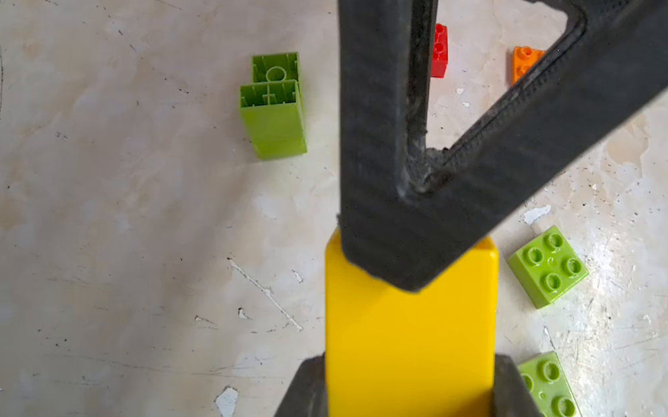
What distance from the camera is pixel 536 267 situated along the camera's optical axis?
250mm

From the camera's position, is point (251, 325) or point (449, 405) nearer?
point (449, 405)

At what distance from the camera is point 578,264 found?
0.246m

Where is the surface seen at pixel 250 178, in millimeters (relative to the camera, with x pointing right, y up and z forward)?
(-51, 20, 296)

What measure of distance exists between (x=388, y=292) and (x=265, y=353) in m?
0.195

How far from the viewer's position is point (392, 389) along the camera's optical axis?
8.7cm

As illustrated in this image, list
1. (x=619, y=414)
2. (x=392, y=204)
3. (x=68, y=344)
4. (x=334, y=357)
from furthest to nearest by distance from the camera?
(x=68, y=344) → (x=619, y=414) → (x=334, y=357) → (x=392, y=204)

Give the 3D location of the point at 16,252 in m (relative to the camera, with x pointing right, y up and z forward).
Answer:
(-0.176, -0.020, 0.288)

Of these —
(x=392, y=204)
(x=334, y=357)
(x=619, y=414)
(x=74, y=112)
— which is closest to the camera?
(x=392, y=204)

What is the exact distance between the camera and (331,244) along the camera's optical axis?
0.274 feet

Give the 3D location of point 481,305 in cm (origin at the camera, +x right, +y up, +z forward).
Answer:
(2.7, -1.6, 8.0)

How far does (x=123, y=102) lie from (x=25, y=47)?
0.281ft

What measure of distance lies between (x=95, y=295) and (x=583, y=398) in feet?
0.902

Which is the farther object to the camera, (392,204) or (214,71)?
(214,71)

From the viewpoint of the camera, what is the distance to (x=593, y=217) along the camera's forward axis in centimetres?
27.6

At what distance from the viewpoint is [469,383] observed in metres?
0.084

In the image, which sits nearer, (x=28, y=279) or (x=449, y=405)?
(x=449, y=405)

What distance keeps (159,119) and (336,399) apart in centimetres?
26.7

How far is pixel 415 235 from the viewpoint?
0.221 feet

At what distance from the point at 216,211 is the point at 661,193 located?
11.63 inches

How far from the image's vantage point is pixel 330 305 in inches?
3.38

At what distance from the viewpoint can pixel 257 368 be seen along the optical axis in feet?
0.858

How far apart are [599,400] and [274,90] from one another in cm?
24.2
